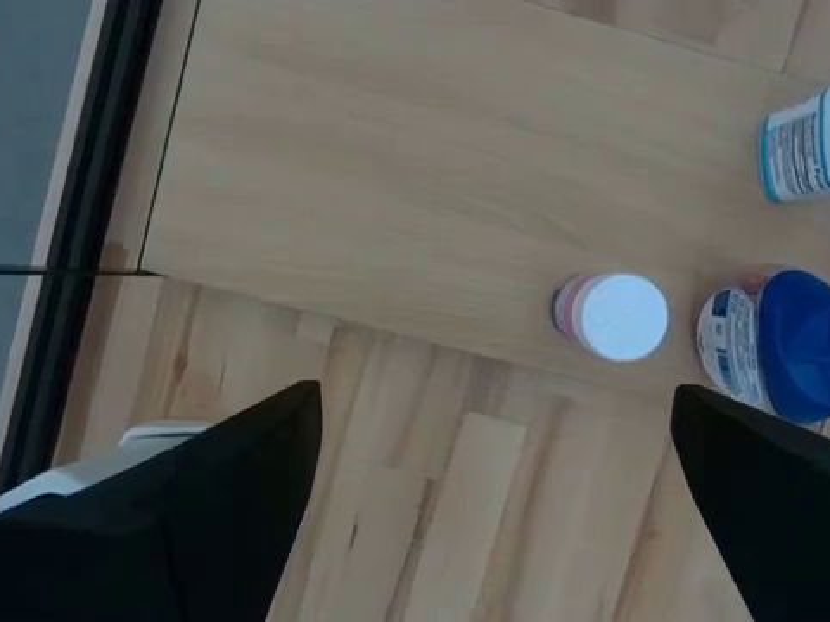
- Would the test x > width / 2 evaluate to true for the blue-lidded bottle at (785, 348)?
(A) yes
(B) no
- A
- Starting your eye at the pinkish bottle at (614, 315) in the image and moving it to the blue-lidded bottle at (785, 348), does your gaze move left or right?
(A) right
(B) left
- A
